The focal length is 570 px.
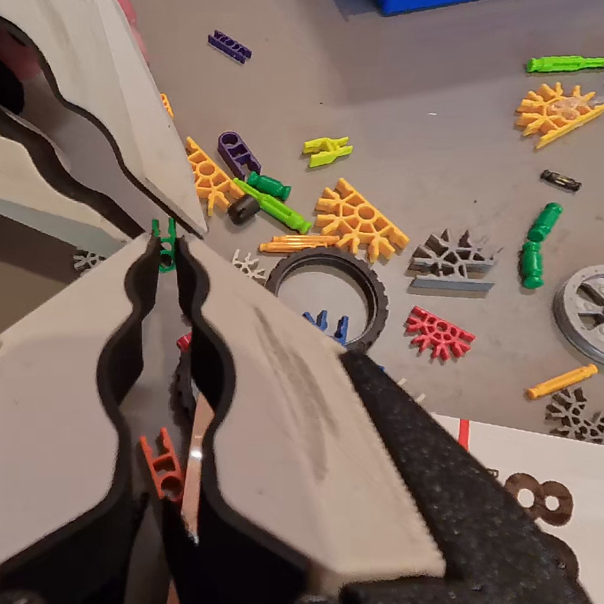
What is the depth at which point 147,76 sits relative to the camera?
13.9 cm

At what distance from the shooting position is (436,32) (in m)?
0.297

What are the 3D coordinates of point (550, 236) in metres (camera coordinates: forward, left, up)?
(0.251, -0.092, 0.025)

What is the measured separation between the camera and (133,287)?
111 millimetres

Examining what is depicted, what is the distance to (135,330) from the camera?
9.8 centimetres

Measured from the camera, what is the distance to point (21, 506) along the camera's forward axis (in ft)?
0.208

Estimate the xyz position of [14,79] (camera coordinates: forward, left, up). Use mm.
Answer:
(194, 108, 83)

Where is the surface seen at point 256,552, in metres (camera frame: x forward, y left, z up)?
(0.069, 0.006, -0.030)

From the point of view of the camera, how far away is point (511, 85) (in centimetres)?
28.7

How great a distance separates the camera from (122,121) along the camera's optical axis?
0.446 ft

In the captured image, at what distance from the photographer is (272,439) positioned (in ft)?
0.264

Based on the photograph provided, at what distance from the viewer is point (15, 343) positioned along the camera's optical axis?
8.8 cm
